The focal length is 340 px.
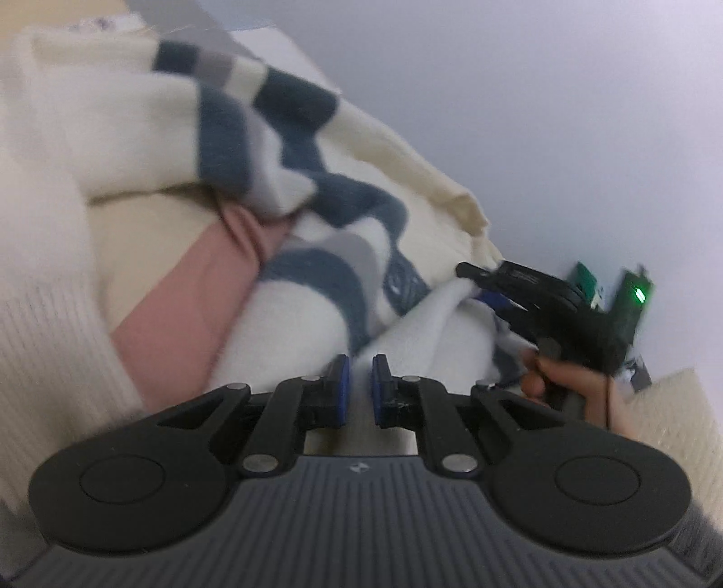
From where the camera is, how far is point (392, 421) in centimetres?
10.1

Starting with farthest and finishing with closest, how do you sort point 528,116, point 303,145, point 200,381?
point 528,116 → point 303,145 → point 200,381

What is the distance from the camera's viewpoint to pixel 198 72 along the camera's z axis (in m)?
0.192

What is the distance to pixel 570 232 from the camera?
1.093m

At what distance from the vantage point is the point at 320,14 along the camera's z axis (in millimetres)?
751

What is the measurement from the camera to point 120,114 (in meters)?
0.122

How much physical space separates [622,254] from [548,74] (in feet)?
2.604

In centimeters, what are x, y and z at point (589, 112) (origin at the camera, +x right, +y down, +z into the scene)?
(72.9, -54.9, 81.1)

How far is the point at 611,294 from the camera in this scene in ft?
3.402

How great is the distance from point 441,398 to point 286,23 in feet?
3.545

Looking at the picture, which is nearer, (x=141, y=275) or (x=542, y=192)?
(x=141, y=275)

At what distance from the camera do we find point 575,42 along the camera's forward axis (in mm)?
677

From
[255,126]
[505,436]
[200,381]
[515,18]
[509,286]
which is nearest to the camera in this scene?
[505,436]

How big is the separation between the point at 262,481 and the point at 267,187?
0.584 ft

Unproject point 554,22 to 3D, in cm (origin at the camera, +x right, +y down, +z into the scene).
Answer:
(56.9, -77.2, 65.5)

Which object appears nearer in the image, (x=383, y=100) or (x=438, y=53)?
(x=438, y=53)

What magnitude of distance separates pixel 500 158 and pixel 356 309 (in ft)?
3.280

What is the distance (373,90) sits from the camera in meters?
0.894

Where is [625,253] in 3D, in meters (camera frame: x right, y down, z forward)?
(1.088, -0.126, 1.092)

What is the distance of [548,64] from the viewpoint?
0.750 meters

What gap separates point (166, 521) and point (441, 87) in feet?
3.482

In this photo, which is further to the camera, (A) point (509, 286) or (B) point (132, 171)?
(A) point (509, 286)

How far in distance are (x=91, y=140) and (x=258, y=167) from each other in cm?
10.3
